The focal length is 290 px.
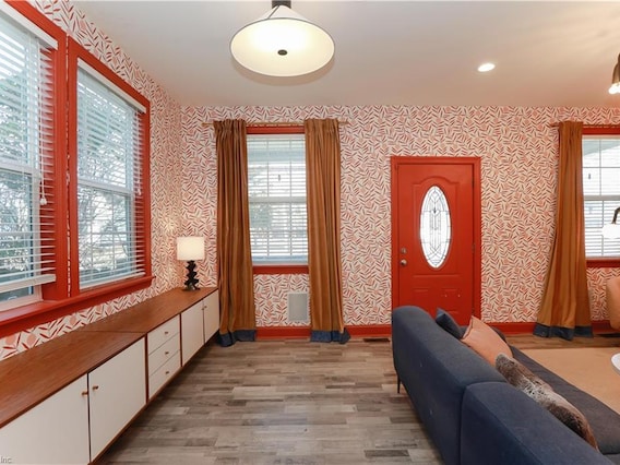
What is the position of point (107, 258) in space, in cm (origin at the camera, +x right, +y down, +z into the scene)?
(-161, 20, 239)

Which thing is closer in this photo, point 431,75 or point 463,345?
point 463,345

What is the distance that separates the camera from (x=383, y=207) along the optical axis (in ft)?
11.7

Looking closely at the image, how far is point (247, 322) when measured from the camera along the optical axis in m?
3.51

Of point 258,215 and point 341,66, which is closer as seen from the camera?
point 341,66

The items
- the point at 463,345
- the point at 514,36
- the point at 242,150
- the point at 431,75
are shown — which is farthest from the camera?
the point at 242,150

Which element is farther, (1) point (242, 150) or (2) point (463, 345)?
(1) point (242, 150)

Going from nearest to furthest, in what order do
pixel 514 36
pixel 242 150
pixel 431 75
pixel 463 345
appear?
1. pixel 463 345
2. pixel 514 36
3. pixel 431 75
4. pixel 242 150

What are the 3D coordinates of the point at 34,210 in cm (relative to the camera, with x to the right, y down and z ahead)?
(-164, -13, 181)

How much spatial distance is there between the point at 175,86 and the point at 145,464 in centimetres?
325

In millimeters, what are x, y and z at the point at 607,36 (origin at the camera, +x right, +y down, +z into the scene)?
(2350, -1546, 2169)

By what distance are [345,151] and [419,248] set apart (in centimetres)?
153

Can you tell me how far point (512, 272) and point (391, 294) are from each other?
1.58 meters

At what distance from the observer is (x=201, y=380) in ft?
8.73

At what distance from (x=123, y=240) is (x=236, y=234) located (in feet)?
3.76

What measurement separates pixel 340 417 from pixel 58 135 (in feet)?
8.64

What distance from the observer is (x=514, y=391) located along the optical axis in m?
1.05

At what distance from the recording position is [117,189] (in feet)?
8.29

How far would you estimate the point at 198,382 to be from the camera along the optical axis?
2626 mm

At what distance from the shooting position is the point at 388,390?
2389 millimetres

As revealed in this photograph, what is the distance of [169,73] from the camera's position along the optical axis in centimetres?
288

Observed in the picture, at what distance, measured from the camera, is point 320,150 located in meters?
3.46

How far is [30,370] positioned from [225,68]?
2613 millimetres
